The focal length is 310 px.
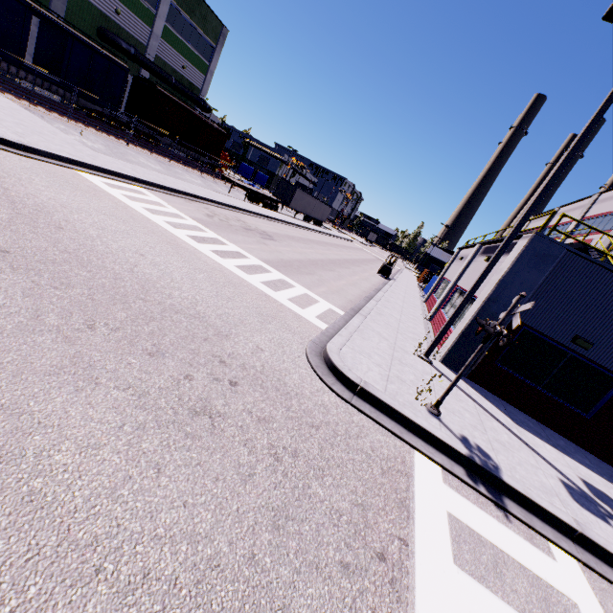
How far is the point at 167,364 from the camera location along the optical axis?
14.3 ft

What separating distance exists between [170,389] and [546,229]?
43828 millimetres

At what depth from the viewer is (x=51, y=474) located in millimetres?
2527

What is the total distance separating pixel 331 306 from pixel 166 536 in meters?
9.13

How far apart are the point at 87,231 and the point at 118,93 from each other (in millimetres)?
25429

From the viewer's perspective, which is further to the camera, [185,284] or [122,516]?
[185,284]

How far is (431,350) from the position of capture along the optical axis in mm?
9820

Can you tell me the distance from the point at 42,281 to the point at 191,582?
462 cm

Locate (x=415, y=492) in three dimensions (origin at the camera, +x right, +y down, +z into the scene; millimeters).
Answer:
(1585, 2716, 4469)

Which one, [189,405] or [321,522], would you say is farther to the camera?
[189,405]

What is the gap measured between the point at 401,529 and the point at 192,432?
2.80 m

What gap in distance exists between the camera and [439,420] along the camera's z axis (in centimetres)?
636

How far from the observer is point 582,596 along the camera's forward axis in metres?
4.24

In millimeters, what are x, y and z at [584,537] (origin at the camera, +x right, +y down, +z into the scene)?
(4677, 3888, 5152)

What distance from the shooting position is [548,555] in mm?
4668

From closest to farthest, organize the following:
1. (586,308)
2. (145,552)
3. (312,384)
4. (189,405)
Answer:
(145,552) → (189,405) → (312,384) → (586,308)

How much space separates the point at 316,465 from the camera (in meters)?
4.02

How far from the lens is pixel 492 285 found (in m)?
9.87

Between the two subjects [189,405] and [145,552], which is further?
[189,405]

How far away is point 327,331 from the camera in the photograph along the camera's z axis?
8438mm

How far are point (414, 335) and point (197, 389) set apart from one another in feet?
32.6

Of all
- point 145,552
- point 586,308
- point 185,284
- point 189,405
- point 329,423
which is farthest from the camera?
point 586,308

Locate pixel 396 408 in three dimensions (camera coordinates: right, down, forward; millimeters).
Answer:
(1721, 1960, 5891)
